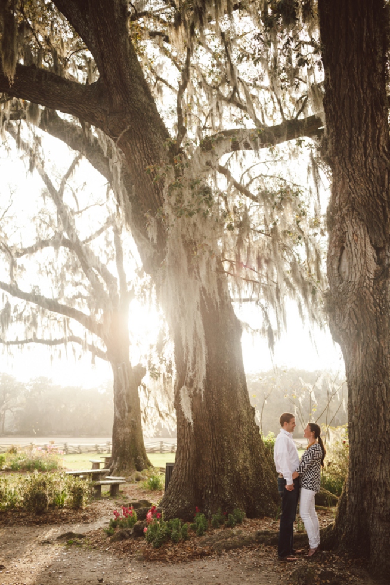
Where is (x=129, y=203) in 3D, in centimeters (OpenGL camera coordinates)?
(-93, 127, -600)

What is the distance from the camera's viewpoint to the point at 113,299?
37.5 feet

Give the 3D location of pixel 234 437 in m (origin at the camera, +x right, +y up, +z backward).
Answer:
(0.52, -1.90, -5.52)

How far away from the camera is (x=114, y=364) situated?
1138cm

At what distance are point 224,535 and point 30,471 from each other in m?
8.80

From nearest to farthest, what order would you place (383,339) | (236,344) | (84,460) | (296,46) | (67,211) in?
(383,339)
(296,46)
(236,344)
(67,211)
(84,460)

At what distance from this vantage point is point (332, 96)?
154 inches

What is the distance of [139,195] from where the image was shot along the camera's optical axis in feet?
19.6

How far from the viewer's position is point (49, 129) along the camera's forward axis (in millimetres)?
7211

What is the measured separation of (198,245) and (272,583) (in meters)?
3.54

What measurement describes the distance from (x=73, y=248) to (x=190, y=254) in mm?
6433

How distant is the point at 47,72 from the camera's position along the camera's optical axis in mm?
5867

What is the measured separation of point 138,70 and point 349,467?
565 cm

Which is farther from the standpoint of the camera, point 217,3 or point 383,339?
point 217,3

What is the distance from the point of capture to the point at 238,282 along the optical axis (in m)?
6.14

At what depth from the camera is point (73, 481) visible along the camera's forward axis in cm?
697

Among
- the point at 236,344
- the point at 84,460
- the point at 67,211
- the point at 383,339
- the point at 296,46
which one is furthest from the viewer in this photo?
the point at 84,460

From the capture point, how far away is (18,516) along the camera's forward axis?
21.0 ft

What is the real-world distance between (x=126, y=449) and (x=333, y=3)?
1013cm

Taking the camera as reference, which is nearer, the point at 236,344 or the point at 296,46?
the point at 296,46

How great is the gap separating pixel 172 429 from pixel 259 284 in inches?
303

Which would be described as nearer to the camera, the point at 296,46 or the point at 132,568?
the point at 132,568

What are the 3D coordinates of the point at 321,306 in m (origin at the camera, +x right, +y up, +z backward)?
(1.89, -0.21, -6.33)
